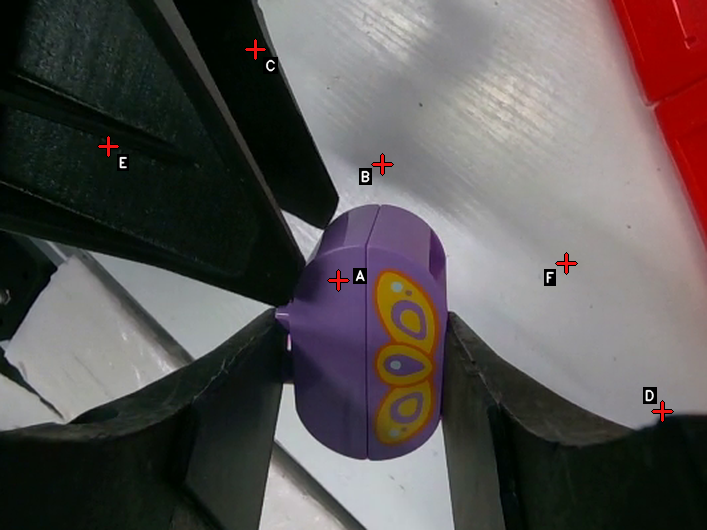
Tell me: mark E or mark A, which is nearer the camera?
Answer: Mark E.
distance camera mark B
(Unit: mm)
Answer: 274 mm.
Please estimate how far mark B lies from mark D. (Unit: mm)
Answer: 181 mm.
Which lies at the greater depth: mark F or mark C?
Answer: Mark F.
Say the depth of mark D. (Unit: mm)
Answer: 234 mm.
